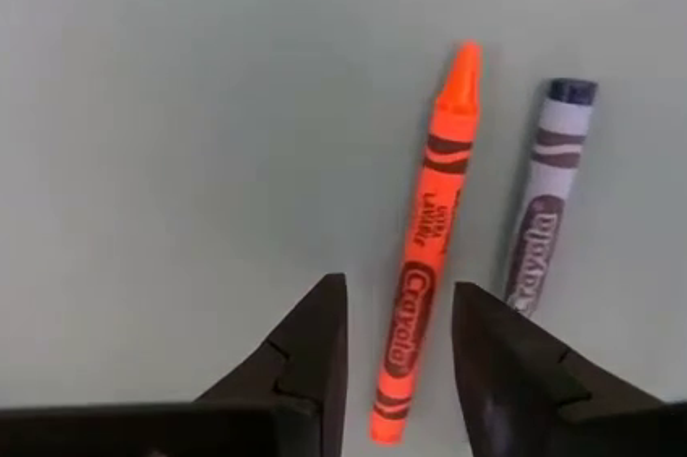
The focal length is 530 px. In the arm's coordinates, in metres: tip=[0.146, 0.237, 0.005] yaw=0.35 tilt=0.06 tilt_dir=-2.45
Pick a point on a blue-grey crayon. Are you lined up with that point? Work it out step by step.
Blue-grey crayon: at (540, 222)
Where the gripper would land: (405, 295)
Gap right in the image ≈ 0.026 m
Gap up in the image ≈ 0.018 m
Image right, in the arm's axes = (cos(yaw), sin(yaw)) = (cos(0.35), sin(0.35)) = (0.939, 0.343)
Image up, in the arm's axes = (-sin(yaw), cos(yaw)) = (-0.343, 0.939)
Move = gap right × image right + gap up × image up = 0.026 × (0.939, 0.343) + 0.018 × (-0.343, 0.939) = (0.018, 0.026) m
Goal = tip + move = (0.146, 0.237) + (0.018, 0.026) = (0.164, 0.263) m
Length of the move = √(0.018² + 0.026²) = 0.032 m
Lined up (within 0.02 m)? 0.032 ≥ 0.02, so no
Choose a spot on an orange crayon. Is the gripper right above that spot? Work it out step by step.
Orange crayon: at (431, 214)
Where the gripper would land: (405, 295)
Gap right in the image ≈ 0.004 m
Gap up in the image ≈ 0.019 m
Image right, in the arm's axes = (cos(yaw), sin(yaw)) = (cos(0.35), sin(0.35)) = (0.939, 0.343)
Image up, in the arm's axes = (-sin(yaw), cos(yaw)) = (-0.343, 0.939)
Move = gap right × image right + gap up × image up = 0.004 × (0.939, 0.343) + 0.019 × (-0.343, 0.939) = (-0.003, 0.019) m
Goal = tip + move = (0.146, 0.237) + (-0.003, 0.019) = (0.143, 0.256) m
Length of the move = √((-0.003)² + 0.019²) = 0.019 m
Lined up (within 0.02 m)? 0.019 < 0.02, so yes
